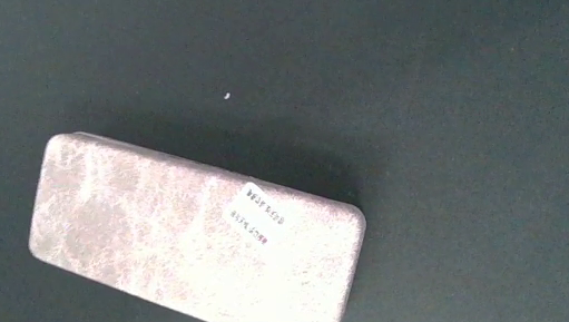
Order point 140,95 and point 227,227 by distance to the camera: which is closest?
Point 227,227.
How far off is point 140,95 from point 531,273 (inches)? Don't use digits.
Eight inches.
How far does point 480,303 lie from the point of view of this shot (inches)? Don't use digits.
Eight inches.
Point 531,273 — depth (inches)? Don't use digits.
Eight inches.
Quick one: depth of point 434,120 (inches)? Don't use digits.
Nine inches.
What's the z-distance of point 374,6 from the camera (inches)? Don't use digits.
Nine inches.
